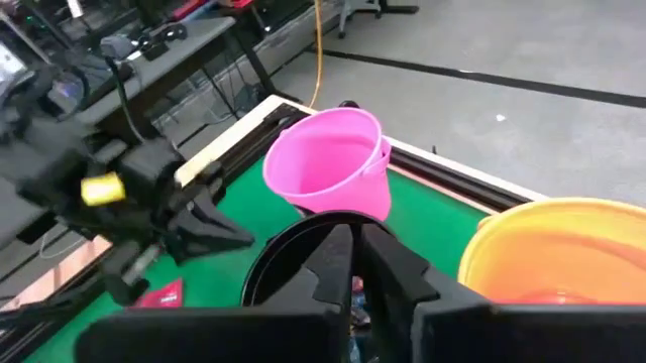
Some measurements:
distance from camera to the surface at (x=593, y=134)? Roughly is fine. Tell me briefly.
About 5 feet.
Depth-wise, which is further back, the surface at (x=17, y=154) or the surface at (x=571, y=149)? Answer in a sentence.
I'd go with the surface at (x=571, y=149).
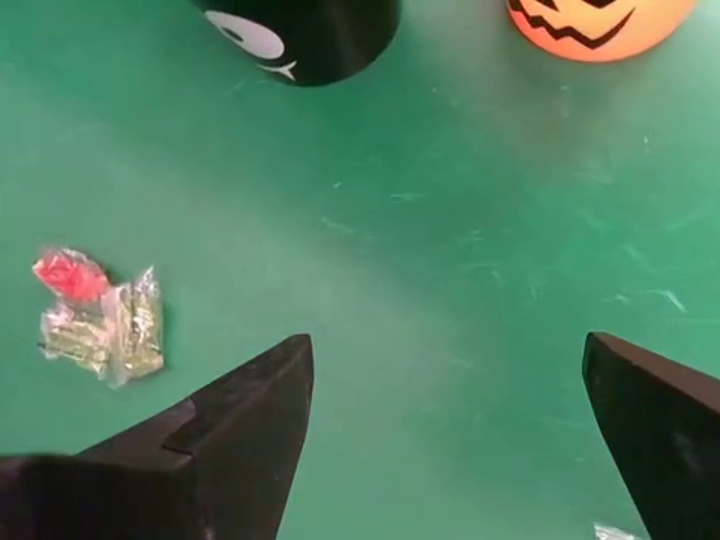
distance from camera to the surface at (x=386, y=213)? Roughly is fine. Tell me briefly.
About 1 foot.
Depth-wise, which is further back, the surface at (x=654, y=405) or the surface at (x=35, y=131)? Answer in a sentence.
I'd go with the surface at (x=35, y=131).
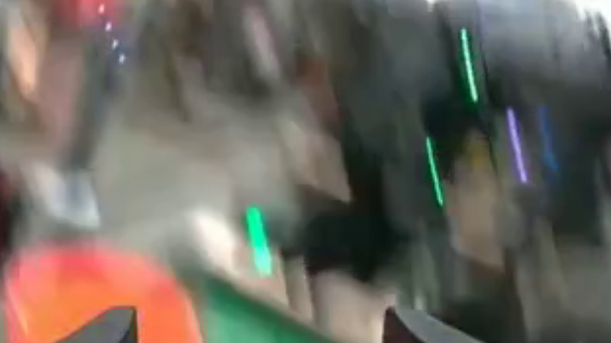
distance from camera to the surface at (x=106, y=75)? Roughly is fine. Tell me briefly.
About 10 feet.
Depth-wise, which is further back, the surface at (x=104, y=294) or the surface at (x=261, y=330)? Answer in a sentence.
I'd go with the surface at (x=261, y=330).
